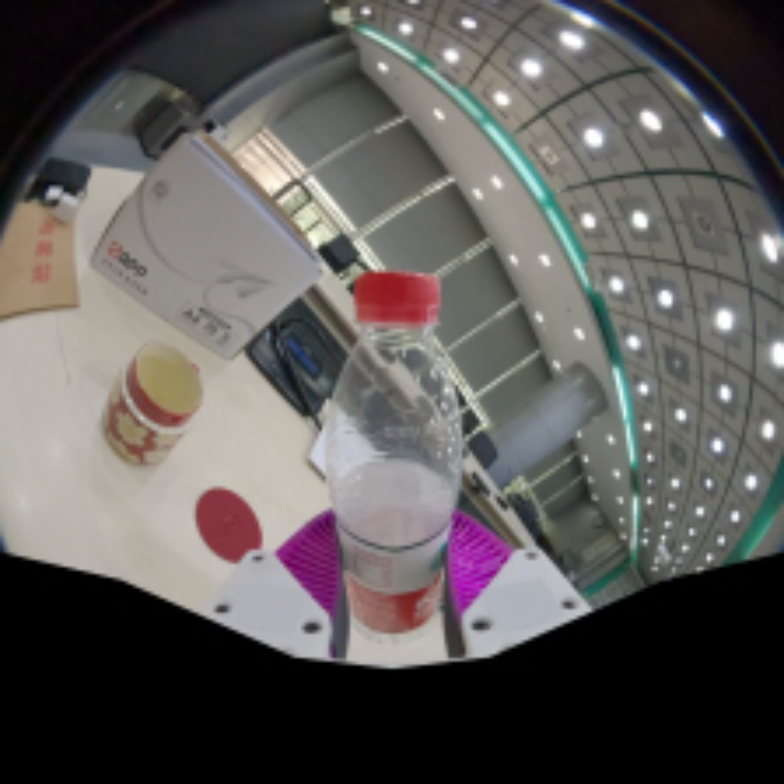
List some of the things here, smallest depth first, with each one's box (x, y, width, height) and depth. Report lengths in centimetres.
red patterned paper cup: [102, 343, 101, 123]; 18.3 cm
red round coaster: [196, 490, 66, 74]; 27.4 cm
white cardboard box: [91, 133, 231, 224]; 29.2 cm
black cable: [270, 322, 52, 108]; 57.4 cm
black plastic device: [245, 301, 101, 115]; 60.5 cm

